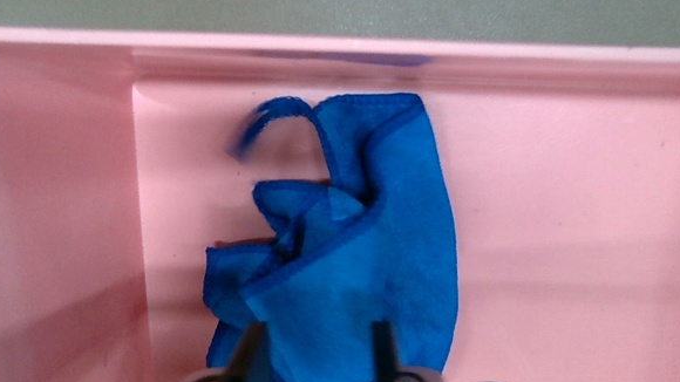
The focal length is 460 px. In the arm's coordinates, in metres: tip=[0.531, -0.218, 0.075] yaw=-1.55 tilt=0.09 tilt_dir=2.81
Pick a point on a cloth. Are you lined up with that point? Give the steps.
Cloth: pixel (360, 254)
Spot straight below the gripper: (326, 295)
Gap right in the image ≈ 0.015 m
Gap up in the image ≈ 0.019 m
Image right, in the arm's axes = (cos(yaw), sin(yaw)) = (cos(-1.55), sin(-1.55)) = (0.021, -1.000)
Image up, in the arm's axes = (-sin(yaw), cos(yaw)) = (1.000, 0.021)
Move = gap right * image right + gap up * image up = 0.015 * (0.021, -1.000) + 0.019 * (1.000, 0.021) = (0.019, -0.015) m
New position = tip + move = (0.531, -0.218) + (0.019, -0.015) = (0.550, -0.233) m
Distance to move = sqrt(0.019^2 + (-0.015)^2) = 0.024 m
Lined up (within 0.02 m)? 0.024 >= 0.02, so no
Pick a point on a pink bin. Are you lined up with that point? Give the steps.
Pink bin: pixel (582, 150)
Spot straight below the gripper: (326, 295)
Gap right in the image ≈ 0.127 m
Gap up in the image ≈ 0.059 m
Image right, in the arm's axes = (cos(yaw), sin(yaw)) = (cos(-1.55), sin(-1.55)) = (0.021, -1.000)
Image up, in the arm's axes = (-sin(yaw), cos(yaw)) = (1.000, 0.021)
Move = gap right * image right + gap up * image up = 0.127 * (0.021, -1.000) + 0.059 * (1.000, 0.021) = (0.062, -0.126) m
New position = tip + move = (0.531, -0.218) + (0.062, -0.126) = (0.593, -0.344) m
Distance to move = sqrt(0.062^2 + (-0.126)^2) = 0.140 m
Lined up (within 0.02 m)? 0.140 >= 0.02, so no
